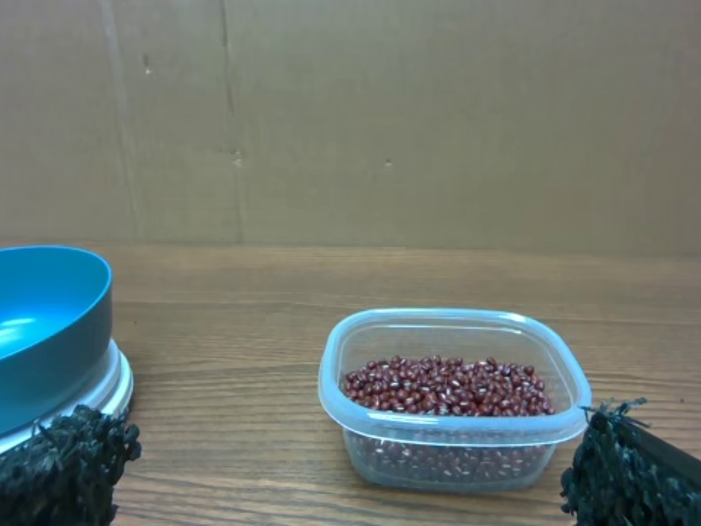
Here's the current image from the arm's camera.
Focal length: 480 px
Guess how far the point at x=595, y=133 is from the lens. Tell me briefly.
I'd say 56.1 centimeters.
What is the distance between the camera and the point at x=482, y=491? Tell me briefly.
Estimated at 28.6 centimeters.
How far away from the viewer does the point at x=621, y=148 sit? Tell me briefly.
It's 56.6 centimeters away.
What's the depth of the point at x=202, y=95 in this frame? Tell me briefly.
About 57.3 centimeters.
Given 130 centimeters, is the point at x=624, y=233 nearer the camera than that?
yes
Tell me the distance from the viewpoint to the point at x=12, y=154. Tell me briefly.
It's about 61.8 centimeters away.
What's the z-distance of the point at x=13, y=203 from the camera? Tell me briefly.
About 64.9 centimeters from the camera.
